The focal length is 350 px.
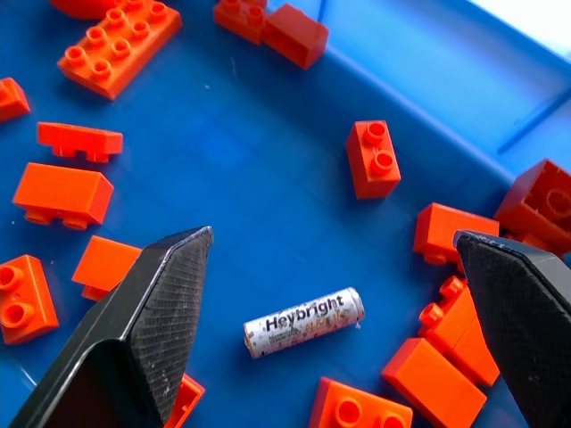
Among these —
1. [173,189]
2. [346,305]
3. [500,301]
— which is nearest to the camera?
[500,301]

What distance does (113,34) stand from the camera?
0.18 m

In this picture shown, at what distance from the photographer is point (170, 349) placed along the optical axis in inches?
2.76

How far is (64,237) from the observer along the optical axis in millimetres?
146

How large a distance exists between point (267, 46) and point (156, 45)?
0.06 meters

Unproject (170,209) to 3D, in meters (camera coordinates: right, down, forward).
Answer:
(-0.049, -0.002, 0.157)

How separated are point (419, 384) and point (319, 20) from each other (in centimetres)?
17.2

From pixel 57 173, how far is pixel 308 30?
136 millimetres

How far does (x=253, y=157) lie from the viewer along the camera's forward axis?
170mm

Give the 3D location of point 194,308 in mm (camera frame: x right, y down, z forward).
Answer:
(-21, 23, 86)

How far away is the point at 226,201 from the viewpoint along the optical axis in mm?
160

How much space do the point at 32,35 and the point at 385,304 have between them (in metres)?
0.22

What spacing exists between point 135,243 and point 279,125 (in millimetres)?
88

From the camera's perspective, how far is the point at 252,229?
0.511ft

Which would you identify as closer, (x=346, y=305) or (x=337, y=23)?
(x=346, y=305)

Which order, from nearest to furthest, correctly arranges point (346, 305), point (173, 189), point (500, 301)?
point (500, 301)
point (346, 305)
point (173, 189)

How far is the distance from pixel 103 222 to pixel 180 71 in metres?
0.09

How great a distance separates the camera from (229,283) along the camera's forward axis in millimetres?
146

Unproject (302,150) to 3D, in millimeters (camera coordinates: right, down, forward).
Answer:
(11, -31, 172)

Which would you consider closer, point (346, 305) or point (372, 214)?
point (346, 305)

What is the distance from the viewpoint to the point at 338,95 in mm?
182

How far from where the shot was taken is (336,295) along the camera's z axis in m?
0.14

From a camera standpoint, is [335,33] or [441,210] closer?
[441,210]
